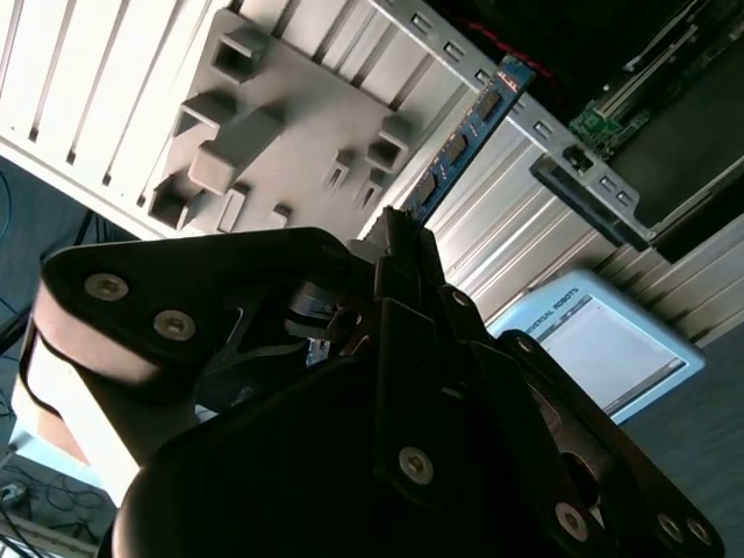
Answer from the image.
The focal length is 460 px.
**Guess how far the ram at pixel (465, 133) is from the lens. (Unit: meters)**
0.157 meters

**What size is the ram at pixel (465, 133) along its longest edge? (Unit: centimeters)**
6.0 centimeters

